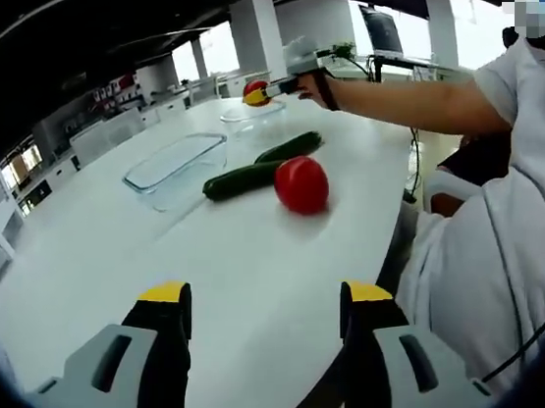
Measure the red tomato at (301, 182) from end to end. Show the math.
Real size ≈ 6.7 cm
Endpoints: (301, 156), (301, 213)
Apparent size = 213 - 156 = 57 px
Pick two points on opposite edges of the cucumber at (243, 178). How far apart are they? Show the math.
Real size ≈ 3.9 cm
Endpoints: (240, 167), (248, 192)
Apparent size = √((248 - 240)² + (192 - 167)²) = 26 px
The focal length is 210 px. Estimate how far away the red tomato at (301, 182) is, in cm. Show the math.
Depth = focal length · real size / apparent size = 210 · 6.7 / 57 = 24.7 cm
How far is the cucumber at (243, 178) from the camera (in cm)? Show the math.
Depth = focal length · real size / apparent size = 210 · 3.9 / 26 = 31.5 cm
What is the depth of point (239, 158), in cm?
41.8
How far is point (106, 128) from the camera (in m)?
0.892
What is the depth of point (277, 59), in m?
3.941
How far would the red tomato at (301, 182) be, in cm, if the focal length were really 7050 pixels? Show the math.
Depth = focal length · real size / apparent size = 7050 · 6.7 / 57 = 828.7 cm
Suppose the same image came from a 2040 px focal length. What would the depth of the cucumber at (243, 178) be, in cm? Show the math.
Depth = focal length · real size / apparent size = 2040 · 3.9 / 26 = 306.0 cm
